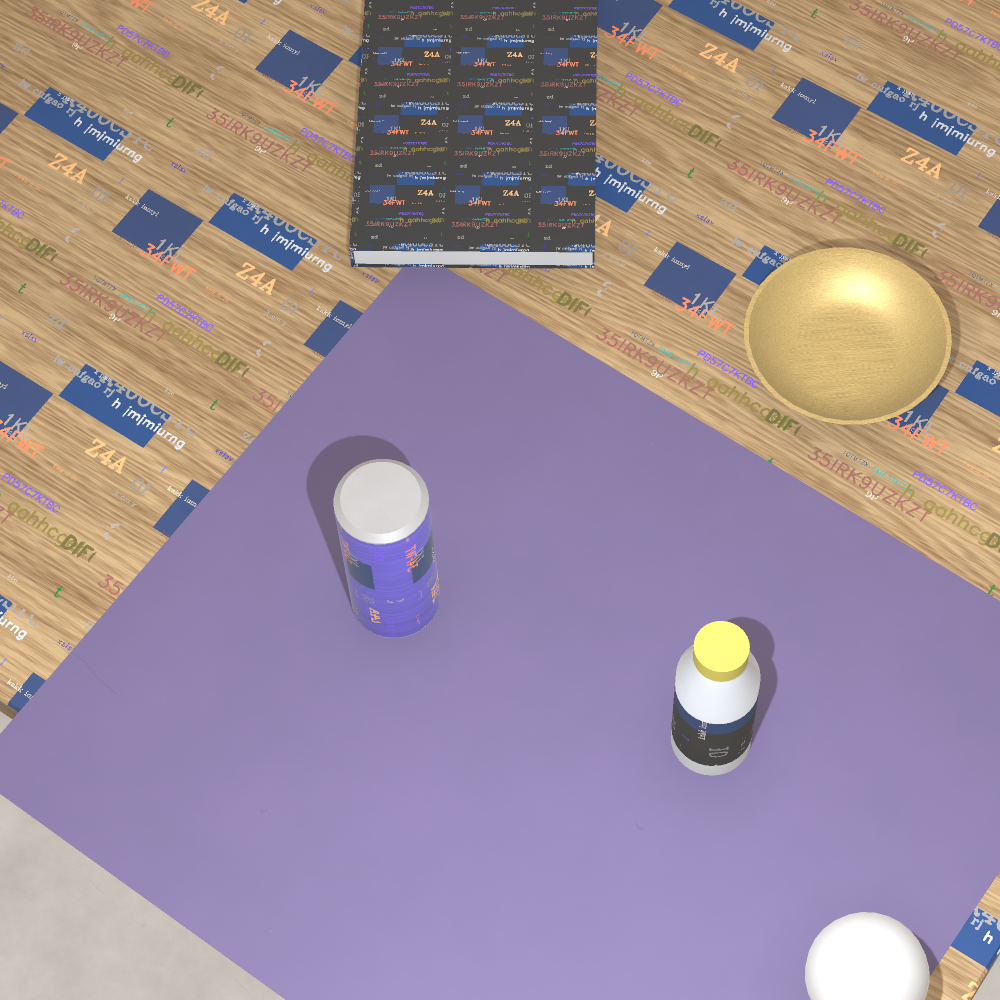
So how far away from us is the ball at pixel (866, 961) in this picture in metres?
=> 1.35 meters
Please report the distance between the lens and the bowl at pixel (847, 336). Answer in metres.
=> 1.60 meters
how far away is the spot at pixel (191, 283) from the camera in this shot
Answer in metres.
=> 1.64 meters
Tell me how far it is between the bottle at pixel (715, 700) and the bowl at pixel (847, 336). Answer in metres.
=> 0.32 meters
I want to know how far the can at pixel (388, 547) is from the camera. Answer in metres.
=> 1.41 meters
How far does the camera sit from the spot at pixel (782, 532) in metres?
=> 1.55 meters
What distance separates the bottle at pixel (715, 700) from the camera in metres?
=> 1.39 meters
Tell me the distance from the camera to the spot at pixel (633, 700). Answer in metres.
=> 1.50 meters
